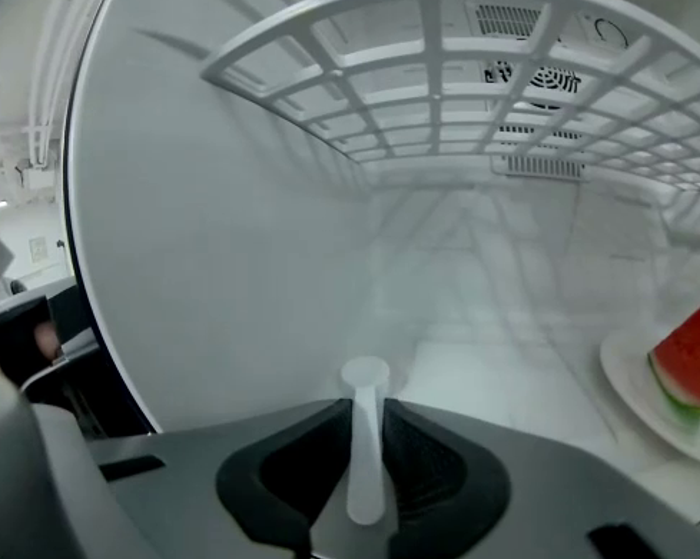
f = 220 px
Relative to the camera, point (537, 298) sits at a depth of 16.8 cm.
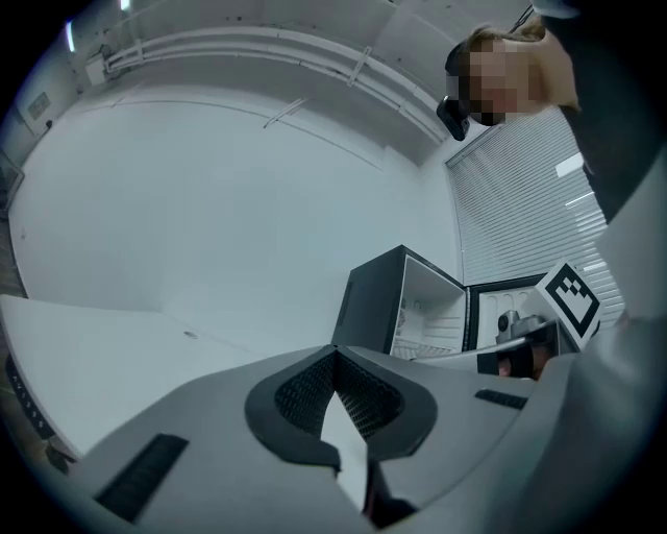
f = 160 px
Relative to the camera, point (281, 196) sits at a depth of 74.9 cm.
